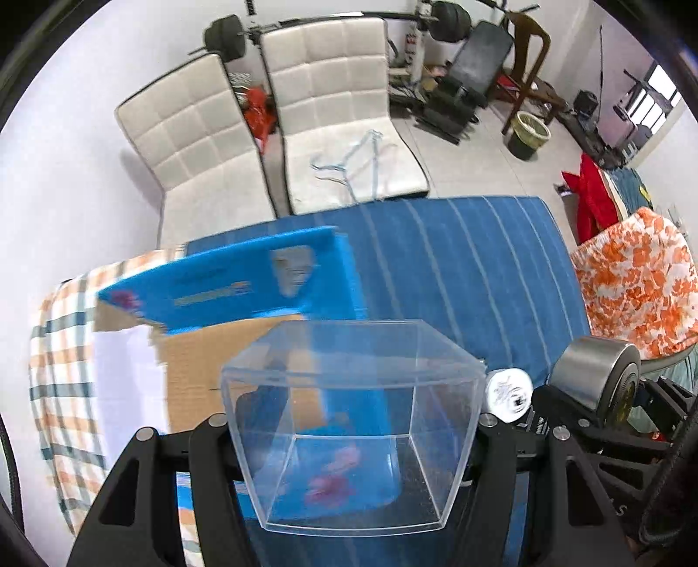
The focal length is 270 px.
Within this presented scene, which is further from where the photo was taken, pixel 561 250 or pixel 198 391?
pixel 561 250

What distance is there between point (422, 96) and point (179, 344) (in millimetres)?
1868

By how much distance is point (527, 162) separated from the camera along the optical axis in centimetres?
131.2

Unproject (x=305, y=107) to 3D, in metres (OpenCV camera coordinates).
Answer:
(-0.146, -0.628, 0.728)

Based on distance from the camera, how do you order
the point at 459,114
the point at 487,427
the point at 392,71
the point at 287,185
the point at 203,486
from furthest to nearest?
the point at 392,71 > the point at 459,114 > the point at 287,185 > the point at 487,427 > the point at 203,486

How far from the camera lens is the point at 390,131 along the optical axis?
31.58 inches

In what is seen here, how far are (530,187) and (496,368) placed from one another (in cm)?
150.1

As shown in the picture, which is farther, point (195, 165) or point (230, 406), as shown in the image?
point (195, 165)

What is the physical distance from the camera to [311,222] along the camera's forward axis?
1.199ft

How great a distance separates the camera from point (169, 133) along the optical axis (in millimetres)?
611

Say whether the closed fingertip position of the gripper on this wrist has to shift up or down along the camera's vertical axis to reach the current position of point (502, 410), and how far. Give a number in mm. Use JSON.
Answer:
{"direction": "down", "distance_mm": 102}

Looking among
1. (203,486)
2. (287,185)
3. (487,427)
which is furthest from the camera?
(287,185)

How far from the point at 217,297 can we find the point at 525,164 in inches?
73.01

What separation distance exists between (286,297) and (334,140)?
2.361 ft

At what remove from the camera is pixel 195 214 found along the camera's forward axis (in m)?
0.75

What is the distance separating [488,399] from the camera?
26.7 centimetres

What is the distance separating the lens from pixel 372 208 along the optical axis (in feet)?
1.22

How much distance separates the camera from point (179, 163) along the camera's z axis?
2.381 feet

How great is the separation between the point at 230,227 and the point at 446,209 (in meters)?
0.61

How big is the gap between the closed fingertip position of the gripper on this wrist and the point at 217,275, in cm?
19.2

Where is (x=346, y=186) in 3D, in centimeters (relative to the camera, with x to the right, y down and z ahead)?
(-0.8, -31.1, 72.8)

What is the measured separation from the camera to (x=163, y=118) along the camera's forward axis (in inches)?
21.87

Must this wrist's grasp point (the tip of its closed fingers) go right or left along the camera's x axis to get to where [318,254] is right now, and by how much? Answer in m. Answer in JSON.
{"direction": "left", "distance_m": 0.029}

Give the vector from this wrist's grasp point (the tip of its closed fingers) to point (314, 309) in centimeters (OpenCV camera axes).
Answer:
(-3.9, -1.8, 17.4)

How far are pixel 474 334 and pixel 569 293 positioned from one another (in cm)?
20.6

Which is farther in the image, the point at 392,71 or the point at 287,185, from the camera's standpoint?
the point at 392,71

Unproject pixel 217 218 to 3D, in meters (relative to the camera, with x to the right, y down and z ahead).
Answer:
(-0.409, -0.237, 0.739)
